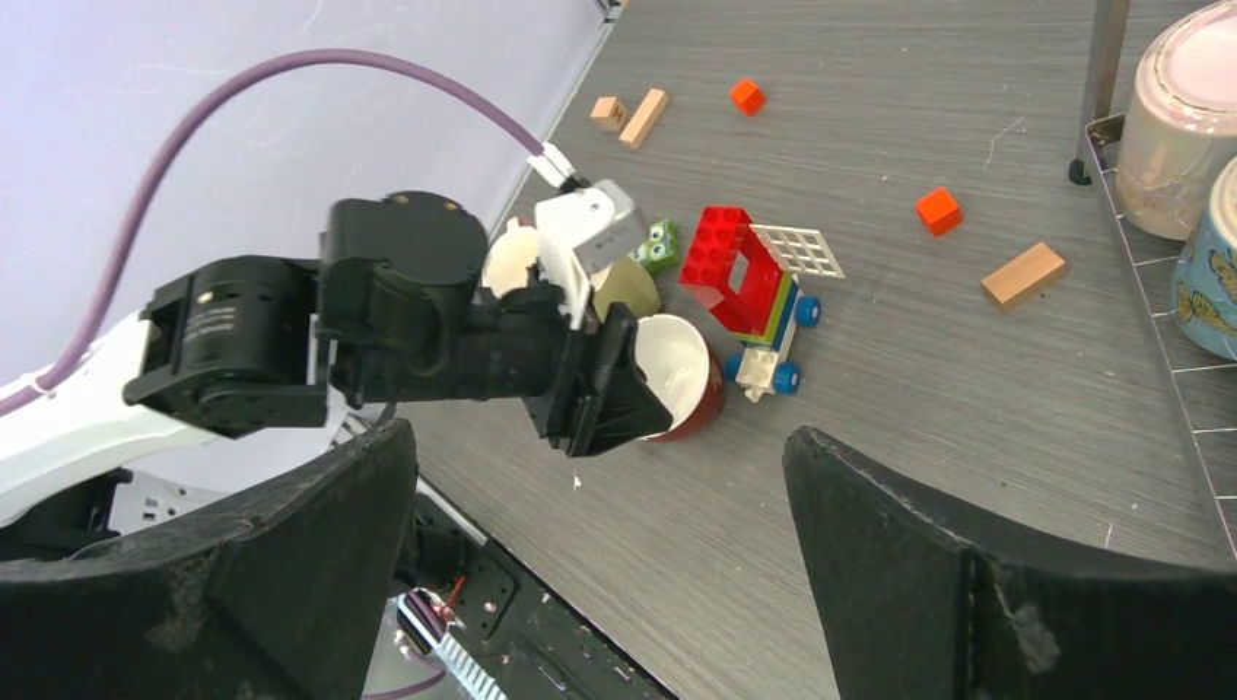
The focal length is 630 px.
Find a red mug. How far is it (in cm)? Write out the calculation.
Location: (676, 358)
Opposite edges: (673, 315), (688, 437)
Size in the image = sqrt((688 - 673)^2 + (437 - 315)^2) = 123 px
Physical size: about 11.1 cm
Distance from the camera = focal length * physical size / size in the image = 630 * 11.1 / 123 = 56.9 cm
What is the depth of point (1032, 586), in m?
0.062
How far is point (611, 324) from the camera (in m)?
0.352
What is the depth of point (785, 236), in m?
0.457
